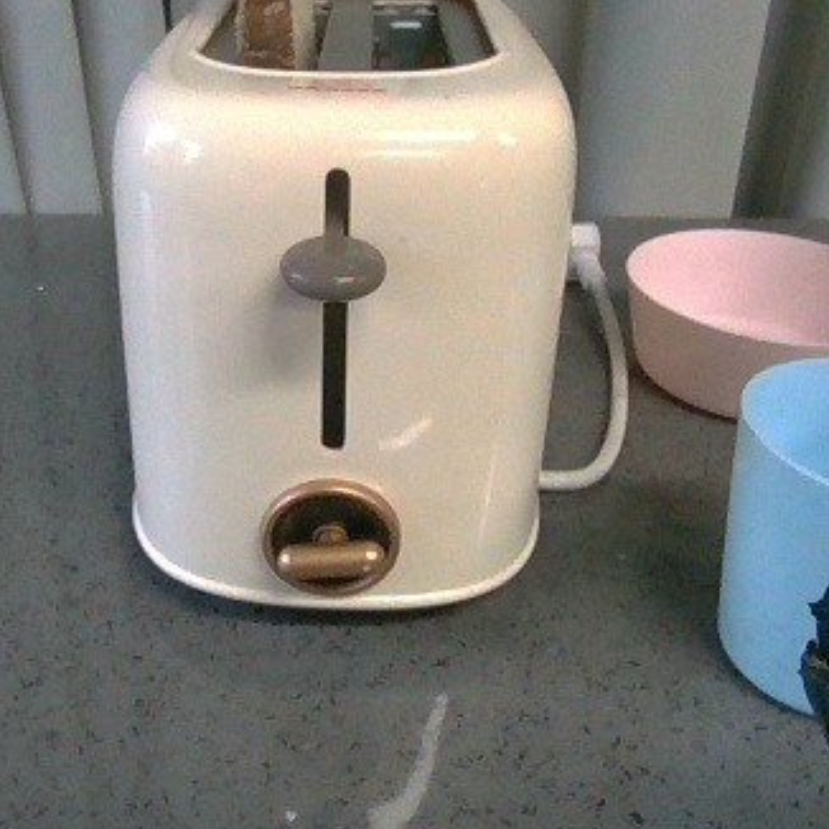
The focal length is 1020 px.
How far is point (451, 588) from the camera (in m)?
0.30
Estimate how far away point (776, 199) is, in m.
0.65
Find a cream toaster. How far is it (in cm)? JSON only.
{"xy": [344, 232], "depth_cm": 24.4}
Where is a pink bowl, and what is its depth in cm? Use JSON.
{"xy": [728, 303], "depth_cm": 48.4}
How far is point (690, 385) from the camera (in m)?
0.42
